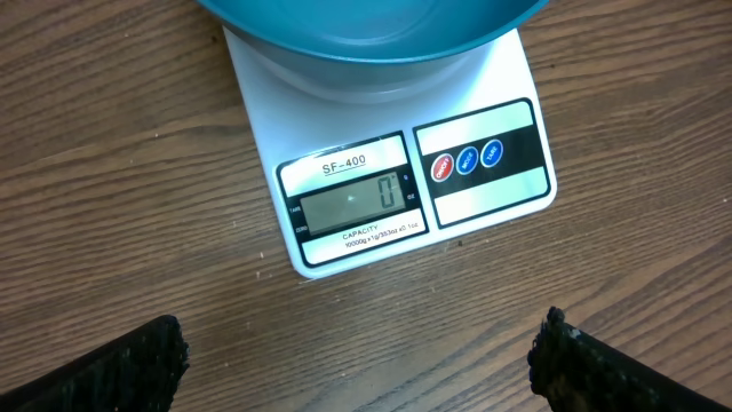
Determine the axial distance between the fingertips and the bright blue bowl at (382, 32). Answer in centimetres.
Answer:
14.2 centimetres
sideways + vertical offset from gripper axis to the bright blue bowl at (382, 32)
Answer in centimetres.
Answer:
right by 0.9 centimetres and up by 6.9 centimetres
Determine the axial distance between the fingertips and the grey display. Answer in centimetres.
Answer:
10.6 centimetres
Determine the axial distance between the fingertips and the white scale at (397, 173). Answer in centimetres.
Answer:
11.3 centimetres
